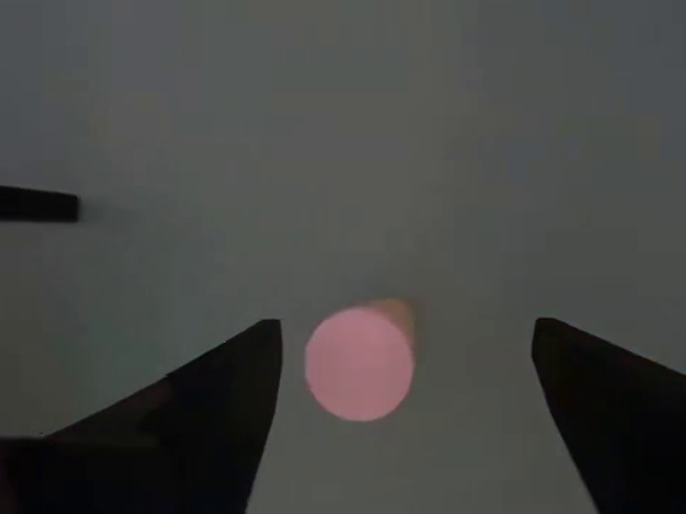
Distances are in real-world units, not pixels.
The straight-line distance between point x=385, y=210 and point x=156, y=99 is 9.9 cm.
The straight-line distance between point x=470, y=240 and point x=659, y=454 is 9.9 cm.
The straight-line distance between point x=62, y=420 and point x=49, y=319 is 4.1 cm.
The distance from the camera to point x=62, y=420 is 19.2 cm.
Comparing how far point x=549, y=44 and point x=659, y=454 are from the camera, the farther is point x=549, y=44.
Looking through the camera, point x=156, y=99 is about 18.2 cm away.
